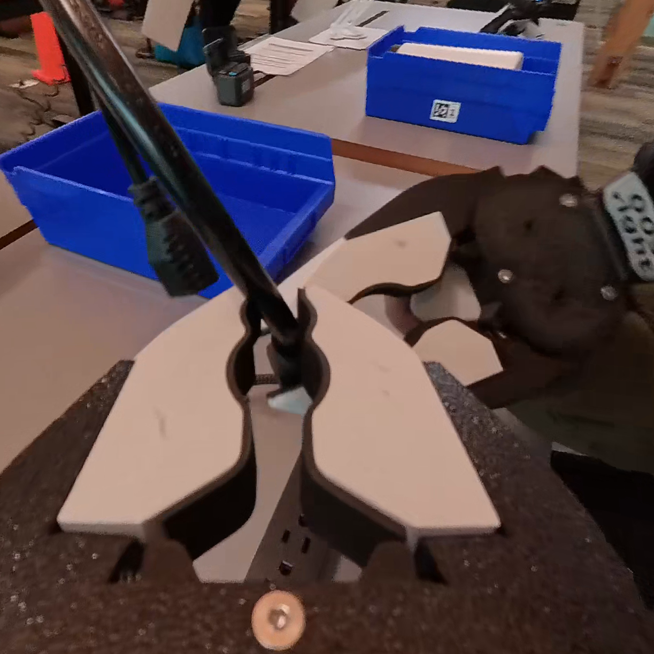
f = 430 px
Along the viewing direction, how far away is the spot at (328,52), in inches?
41.6 in
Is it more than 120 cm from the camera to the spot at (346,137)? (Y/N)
N
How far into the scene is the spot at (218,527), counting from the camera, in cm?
6.9 cm
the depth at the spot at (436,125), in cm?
74.0 cm
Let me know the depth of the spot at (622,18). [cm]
309.5 cm
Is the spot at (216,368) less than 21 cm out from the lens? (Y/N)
Y
